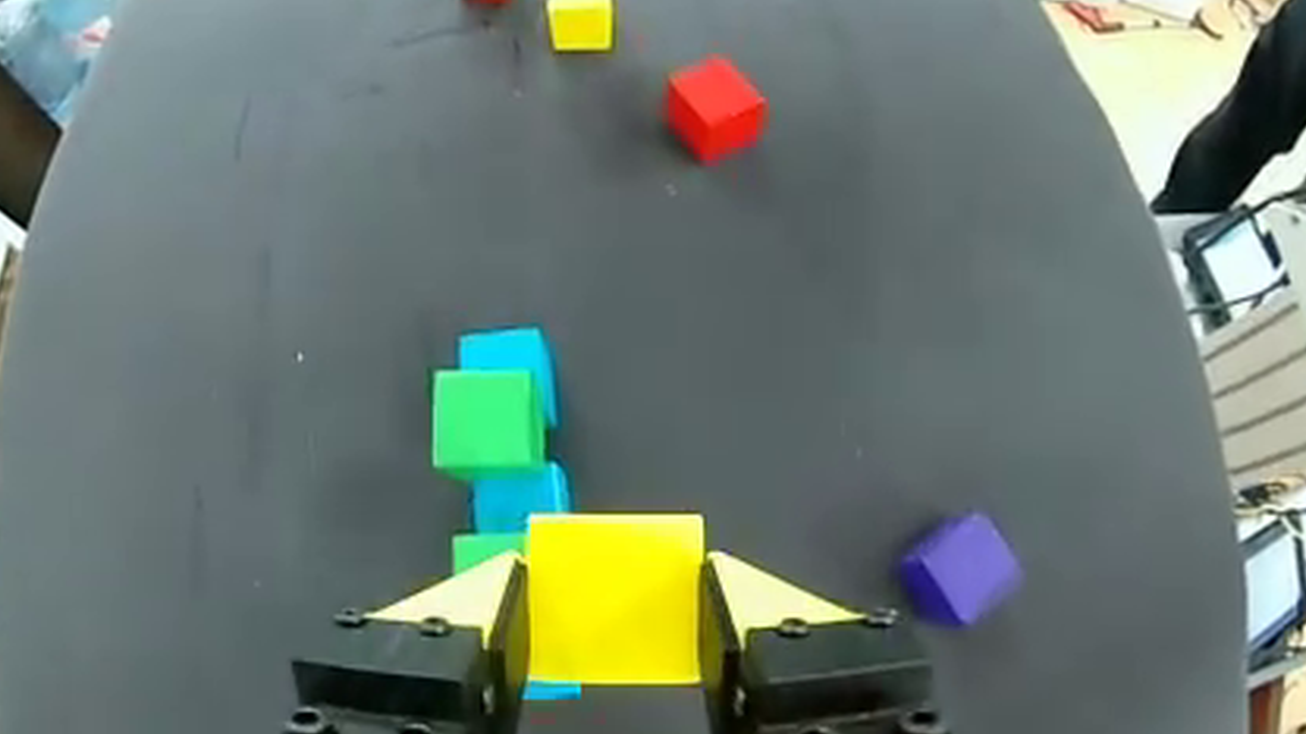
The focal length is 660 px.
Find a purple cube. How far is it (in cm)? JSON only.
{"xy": [962, 566], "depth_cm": 19.6}
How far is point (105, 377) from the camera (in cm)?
27.1
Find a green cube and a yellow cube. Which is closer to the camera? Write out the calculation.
Green cube: at (488, 409), depth: about 19.6 cm
Yellow cube: at (613, 578), depth: about 10.8 cm
Depths: 10.8 < 19.6
Answer: yellow cube
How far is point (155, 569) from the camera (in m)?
0.234
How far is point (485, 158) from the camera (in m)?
0.304
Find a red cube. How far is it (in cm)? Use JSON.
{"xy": [717, 111], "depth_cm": 27.1}
